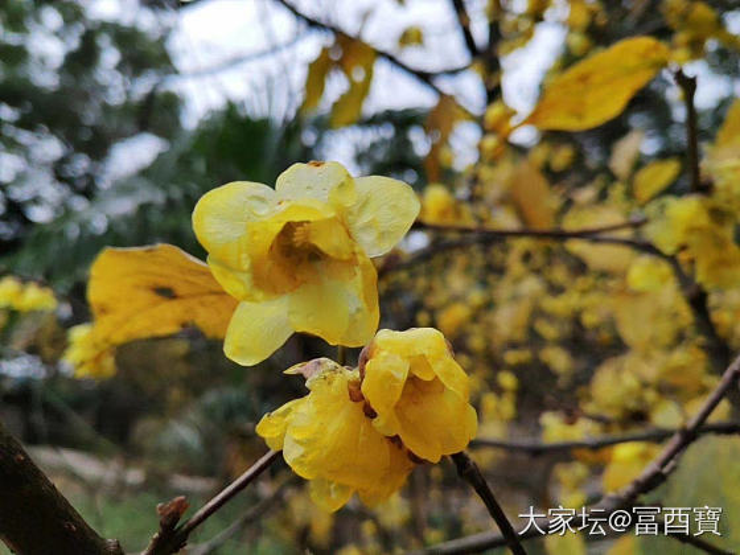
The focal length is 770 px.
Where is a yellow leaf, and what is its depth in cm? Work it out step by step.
Location: (155, 295)
Edge pixels: (87, 288), (235, 301)
Size in the image = √((235 - 87)² + (301 - 288)²) = 149 px
Actual size ≈ 2.3 cm
Depth = focal length × actual size / size in the image = 770 × 2.3 / 149 = 11.9 cm
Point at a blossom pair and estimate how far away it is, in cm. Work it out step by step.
Location: (373, 418)
Edge pixels: (286, 460), (463, 370)
Size in the image = √((463 - 286)² + (460 - 370)²) = 199 px
Actual size ≈ 2.3 cm
Depth = focal length × actual size / size in the image = 770 × 2.3 / 199 = 8.9 cm
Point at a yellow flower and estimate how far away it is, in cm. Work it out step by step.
Location: (301, 253)
Edge pixels: (233, 295), (410, 189)
Size in the image = √((410 - 233)² + (295 - 189)²) = 206 px
Actual size ≈ 2.5 cm
Depth = focal length × actual size / size in the image = 770 × 2.5 / 206 = 9.3 cm
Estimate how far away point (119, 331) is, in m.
0.126
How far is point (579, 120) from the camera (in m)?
0.170
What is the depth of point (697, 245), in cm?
16.8
